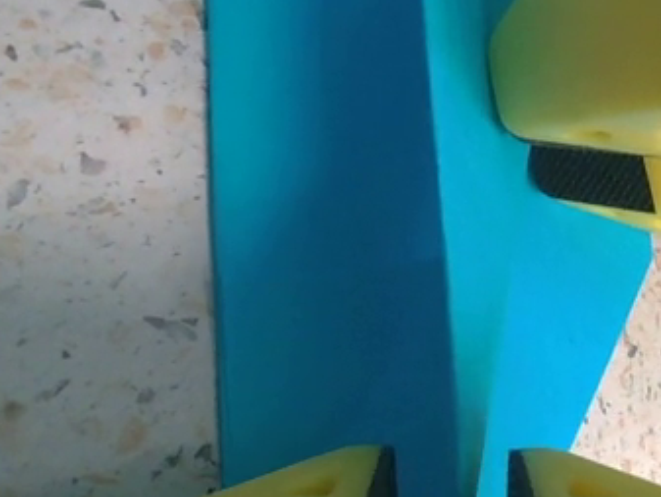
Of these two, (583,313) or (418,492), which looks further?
(583,313)

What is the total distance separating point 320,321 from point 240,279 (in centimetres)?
1.3

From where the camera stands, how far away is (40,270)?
9.5 cm

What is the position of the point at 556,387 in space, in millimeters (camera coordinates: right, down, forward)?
(39, 24, 130)

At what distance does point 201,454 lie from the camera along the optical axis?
10.0cm

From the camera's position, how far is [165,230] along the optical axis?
0.338 feet

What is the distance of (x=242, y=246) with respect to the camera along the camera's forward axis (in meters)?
0.107

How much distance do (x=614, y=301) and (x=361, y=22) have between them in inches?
2.80

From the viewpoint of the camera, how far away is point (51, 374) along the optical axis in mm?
93

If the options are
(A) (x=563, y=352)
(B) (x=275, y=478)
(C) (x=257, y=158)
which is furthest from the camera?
(A) (x=563, y=352)

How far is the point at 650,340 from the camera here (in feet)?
0.485

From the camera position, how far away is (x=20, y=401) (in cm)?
9.1

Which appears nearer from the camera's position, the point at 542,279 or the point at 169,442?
the point at 169,442

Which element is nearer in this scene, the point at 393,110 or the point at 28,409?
the point at 28,409

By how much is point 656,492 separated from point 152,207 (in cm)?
6.9

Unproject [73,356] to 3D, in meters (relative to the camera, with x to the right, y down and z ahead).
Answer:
(-0.029, 0.012, 0.095)

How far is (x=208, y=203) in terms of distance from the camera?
0.106m

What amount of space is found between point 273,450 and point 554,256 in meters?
0.063

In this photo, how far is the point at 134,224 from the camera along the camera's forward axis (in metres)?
0.101

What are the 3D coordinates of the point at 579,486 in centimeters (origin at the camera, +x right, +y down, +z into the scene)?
(2.6, 2.4, 7.7)

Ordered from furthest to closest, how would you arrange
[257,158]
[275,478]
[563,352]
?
[563,352] > [257,158] > [275,478]

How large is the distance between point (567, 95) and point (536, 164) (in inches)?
1.81

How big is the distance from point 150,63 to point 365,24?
0.037 metres
